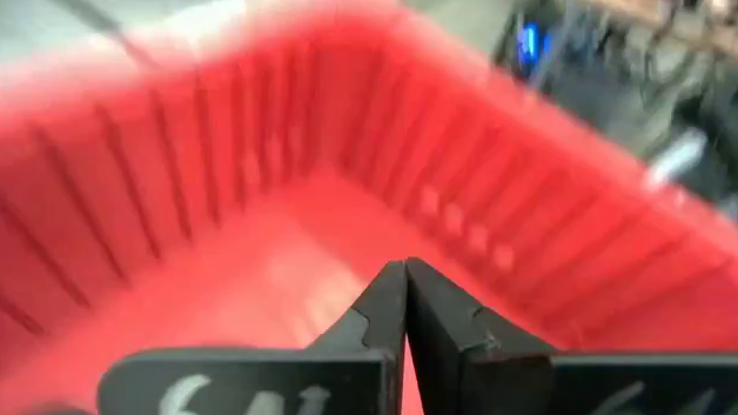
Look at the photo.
| nearer to lens (point column 716, row 24 / point column 532, row 48) | point column 716, row 24 |
| nearer to lens (point column 217, row 54 / point column 427, row 326) | point column 427, row 326 |
| nearer to lens (point column 179, row 289 / point column 59, row 400) | point column 59, row 400 |
| Distance (point column 59, row 400, point column 217, row 54) | 11 inches |
| camera-to-point column 315, row 215 distance | 17 inches |
